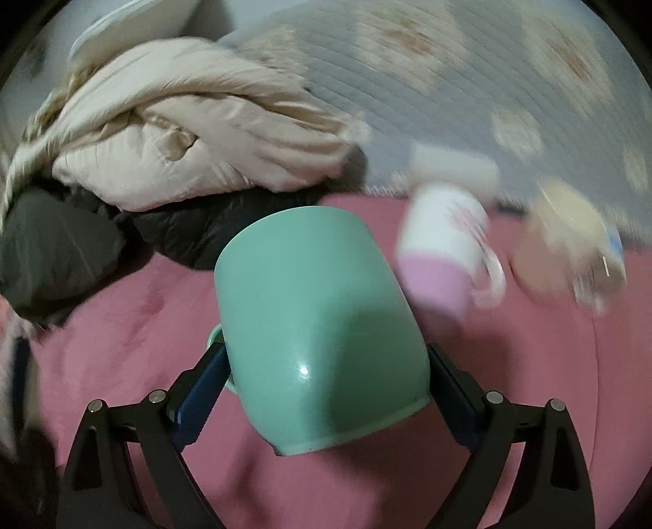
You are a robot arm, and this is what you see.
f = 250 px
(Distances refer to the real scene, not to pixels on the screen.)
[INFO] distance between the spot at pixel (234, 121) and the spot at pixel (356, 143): 8.5 inches.
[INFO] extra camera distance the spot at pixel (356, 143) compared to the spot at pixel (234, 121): 5.8 inches.
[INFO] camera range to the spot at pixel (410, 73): 11.2 inches.
